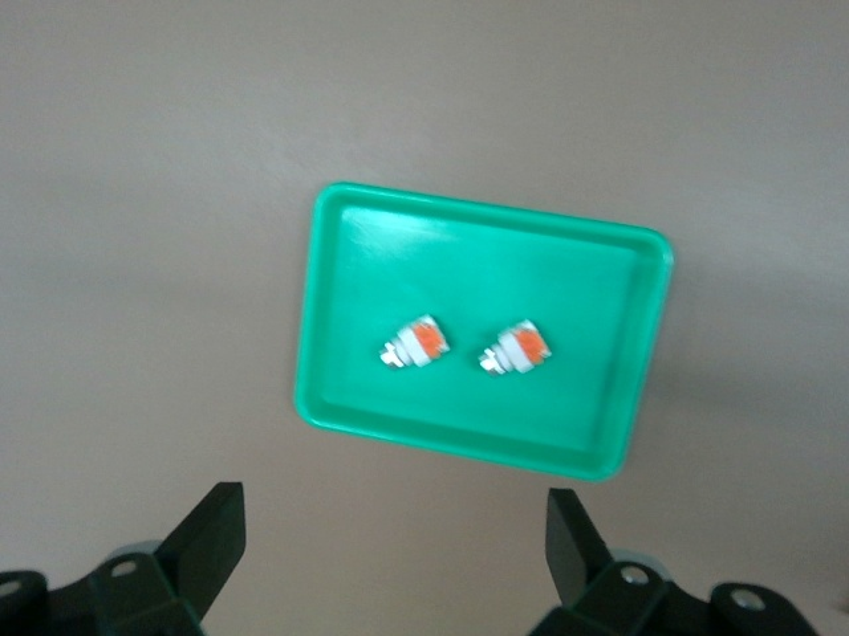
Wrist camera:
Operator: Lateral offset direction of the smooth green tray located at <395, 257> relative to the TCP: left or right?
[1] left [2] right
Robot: 1
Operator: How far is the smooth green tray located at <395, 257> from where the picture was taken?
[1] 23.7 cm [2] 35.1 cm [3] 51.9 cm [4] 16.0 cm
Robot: 3
